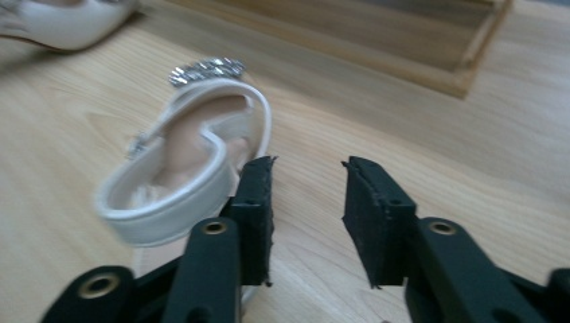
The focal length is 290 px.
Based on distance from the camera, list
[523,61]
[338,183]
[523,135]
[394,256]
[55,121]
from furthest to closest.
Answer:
[523,61], [55,121], [523,135], [338,183], [394,256]

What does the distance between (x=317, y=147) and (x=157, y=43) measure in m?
0.246

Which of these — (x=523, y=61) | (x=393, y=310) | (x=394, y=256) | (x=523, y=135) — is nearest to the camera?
(x=394, y=256)

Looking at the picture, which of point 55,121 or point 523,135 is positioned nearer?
point 523,135

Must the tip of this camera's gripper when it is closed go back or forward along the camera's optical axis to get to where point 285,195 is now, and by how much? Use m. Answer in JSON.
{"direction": "forward", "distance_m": 0.092}

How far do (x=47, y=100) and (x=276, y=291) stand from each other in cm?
28.6

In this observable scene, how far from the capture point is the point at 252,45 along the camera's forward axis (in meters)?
0.335

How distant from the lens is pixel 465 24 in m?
0.338

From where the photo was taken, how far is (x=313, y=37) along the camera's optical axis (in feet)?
1.063

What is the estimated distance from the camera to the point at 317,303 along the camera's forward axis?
158mm

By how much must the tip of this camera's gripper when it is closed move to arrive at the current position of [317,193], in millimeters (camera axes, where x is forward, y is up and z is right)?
(92, -16, 14)

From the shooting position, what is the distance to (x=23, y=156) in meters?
0.235

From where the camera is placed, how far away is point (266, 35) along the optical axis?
1.140 ft

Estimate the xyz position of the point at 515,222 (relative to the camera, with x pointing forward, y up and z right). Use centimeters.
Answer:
(18.4, -3.9, 14.7)

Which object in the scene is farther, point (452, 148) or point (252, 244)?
point (452, 148)

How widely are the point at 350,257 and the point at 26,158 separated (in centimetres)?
26.2

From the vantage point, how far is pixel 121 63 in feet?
1.047

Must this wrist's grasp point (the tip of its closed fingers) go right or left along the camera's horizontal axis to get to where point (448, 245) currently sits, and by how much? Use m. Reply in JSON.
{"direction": "right", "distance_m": 0.027}

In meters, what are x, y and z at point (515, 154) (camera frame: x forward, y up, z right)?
(0.219, 0.005, 0.175)

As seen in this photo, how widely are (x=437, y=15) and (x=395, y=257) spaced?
0.381 metres

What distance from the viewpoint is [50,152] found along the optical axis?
0.237 m

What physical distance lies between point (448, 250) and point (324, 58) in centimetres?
28.2

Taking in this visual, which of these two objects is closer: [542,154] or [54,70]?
[542,154]

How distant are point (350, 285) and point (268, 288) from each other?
46 millimetres

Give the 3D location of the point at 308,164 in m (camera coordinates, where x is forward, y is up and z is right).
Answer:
(0.221, -0.003, 0.018)

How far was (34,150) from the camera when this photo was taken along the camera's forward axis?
239 millimetres

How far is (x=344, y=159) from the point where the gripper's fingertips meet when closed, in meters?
0.116
